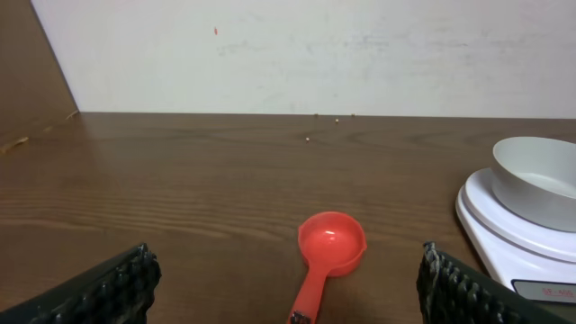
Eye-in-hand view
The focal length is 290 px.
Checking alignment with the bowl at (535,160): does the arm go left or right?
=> right
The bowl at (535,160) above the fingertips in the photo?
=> yes
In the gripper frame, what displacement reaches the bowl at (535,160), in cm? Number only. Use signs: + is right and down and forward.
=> (28.1, 7.2, 22.9)
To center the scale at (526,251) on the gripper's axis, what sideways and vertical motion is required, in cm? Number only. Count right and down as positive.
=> (21.9, 11.9)
